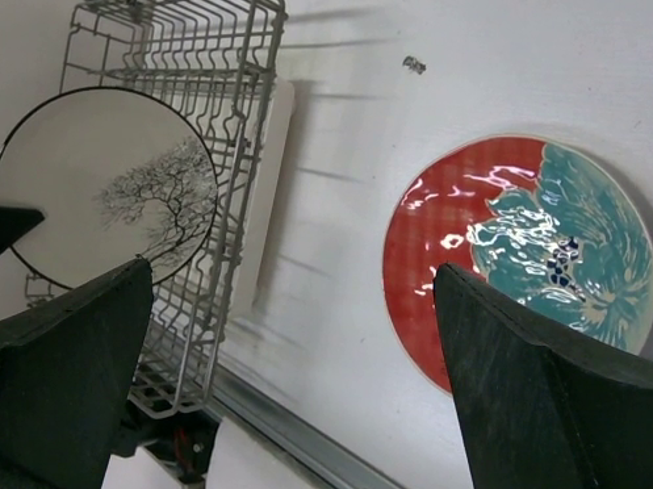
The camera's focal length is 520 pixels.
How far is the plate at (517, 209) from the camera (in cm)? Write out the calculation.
Real size ≈ 20.9 cm
Edge pixels: (384, 280), (645, 229)
Size in pixels = √((645 - 384)² + (280 - 229)²) = 266 px
Depth = focal length · real size / size in pixels = 520 · 20.9 / 266 = 40.9 cm
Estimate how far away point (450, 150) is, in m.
0.437
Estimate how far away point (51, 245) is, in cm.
51.0
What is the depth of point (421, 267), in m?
0.460
